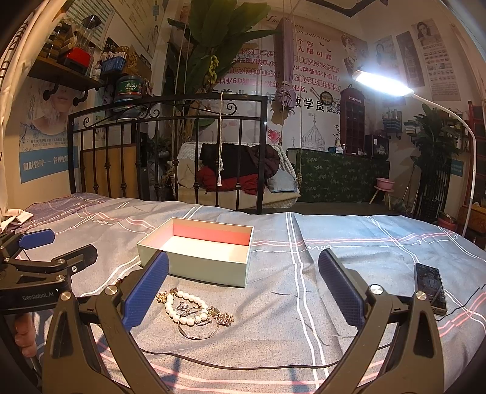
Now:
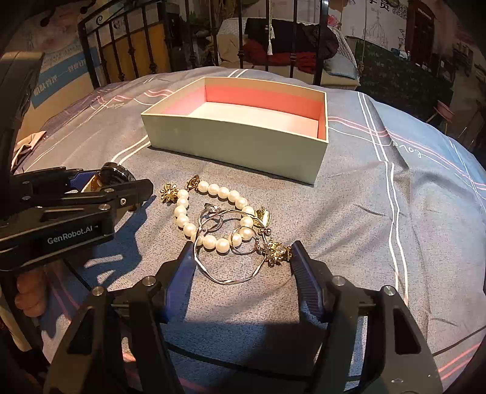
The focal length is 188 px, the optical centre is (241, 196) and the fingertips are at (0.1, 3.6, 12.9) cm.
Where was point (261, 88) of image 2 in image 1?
[210, 228]
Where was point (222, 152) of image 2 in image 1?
[189, 273]
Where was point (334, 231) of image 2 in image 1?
[255, 306]
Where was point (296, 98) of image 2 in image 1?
[233, 233]
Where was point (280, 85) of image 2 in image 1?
[222, 225]
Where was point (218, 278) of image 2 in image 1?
[189, 337]
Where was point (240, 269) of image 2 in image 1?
[202, 331]
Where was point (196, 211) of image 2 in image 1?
[176, 305]
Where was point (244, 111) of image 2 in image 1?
[199, 244]
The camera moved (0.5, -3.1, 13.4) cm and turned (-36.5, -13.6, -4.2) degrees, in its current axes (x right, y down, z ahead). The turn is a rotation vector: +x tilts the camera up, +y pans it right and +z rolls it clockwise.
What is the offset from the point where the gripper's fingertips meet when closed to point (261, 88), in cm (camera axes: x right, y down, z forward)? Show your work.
Match in image 1: (210, 228)
Lens distortion: too large to triangulate
Estimated depth ≈ 24.9 cm
Right of the camera ≈ 3.0 cm
Down from the camera ≈ -16.2 cm
Offset = (right, down, depth) - fingertips = (3.0, -16.2, 24.9) - (0.1, 3.6, 12.9) = (2.9, -19.8, 12.0) cm
Between the fingers? no
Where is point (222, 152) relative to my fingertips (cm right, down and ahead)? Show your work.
Match in image 1: (189, 273)
Lens distortion: too large to triangulate
Estimated depth ≈ 17.8 cm
Right of the camera = (x - centre x) · depth / focal length = (222 - 241) · 17.8 / 188 = -1.8 cm
Down from the camera = (y - centre y) · depth / focal length = (152 - 196) · 17.8 / 188 = -4.2 cm
Offset = (right, down, depth) - fingertips = (-1.8, -4.2, 17.8) - (0.1, 3.6, 12.9) = (-1.9, -7.8, 4.9) cm
Between the fingers? no
